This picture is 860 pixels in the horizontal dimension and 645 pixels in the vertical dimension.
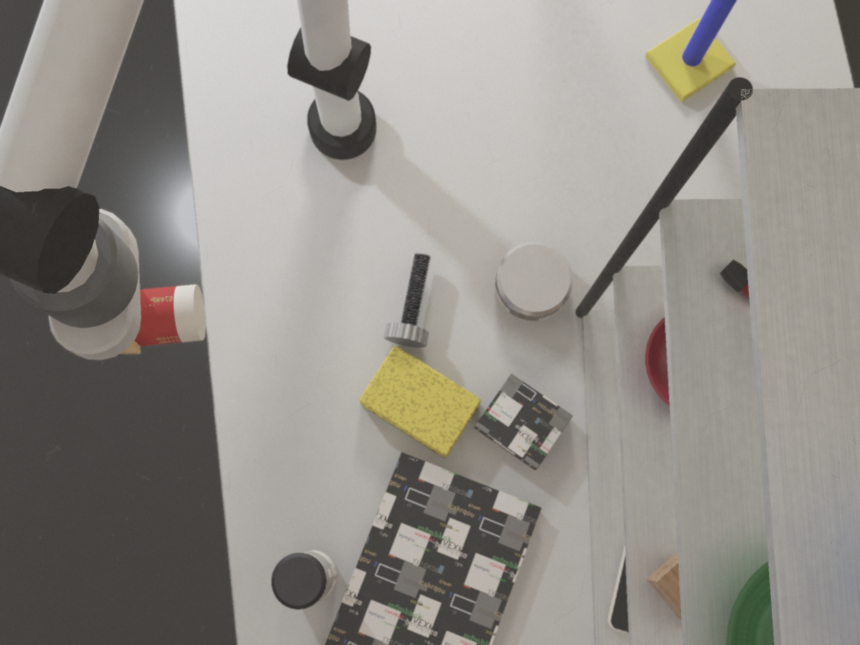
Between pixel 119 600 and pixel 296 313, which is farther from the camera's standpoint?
pixel 119 600

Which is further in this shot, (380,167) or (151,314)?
(380,167)

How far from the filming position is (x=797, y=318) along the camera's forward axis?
0.557 m

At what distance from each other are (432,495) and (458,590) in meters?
0.103

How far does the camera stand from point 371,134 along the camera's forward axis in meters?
1.184

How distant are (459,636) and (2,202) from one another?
0.718m

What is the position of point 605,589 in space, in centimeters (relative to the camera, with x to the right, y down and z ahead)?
(18.7, 28.5, 110.2)

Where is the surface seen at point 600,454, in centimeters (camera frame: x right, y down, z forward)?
(18.6, 14.5, 113.1)

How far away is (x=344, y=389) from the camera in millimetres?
1154

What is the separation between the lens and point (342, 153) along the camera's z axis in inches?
46.58

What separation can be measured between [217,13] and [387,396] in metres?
0.514

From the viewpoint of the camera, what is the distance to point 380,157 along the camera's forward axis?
1.209m

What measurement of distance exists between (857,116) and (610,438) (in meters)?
0.607

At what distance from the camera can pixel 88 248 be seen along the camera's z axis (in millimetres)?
596

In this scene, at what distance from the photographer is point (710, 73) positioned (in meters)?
1.216

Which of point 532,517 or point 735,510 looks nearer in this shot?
point 735,510

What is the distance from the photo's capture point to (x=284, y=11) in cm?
124.5

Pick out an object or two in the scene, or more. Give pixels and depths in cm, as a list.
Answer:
- sponge [420, 401]: 111.9 cm
- plug [736, 277]: 75.1 cm
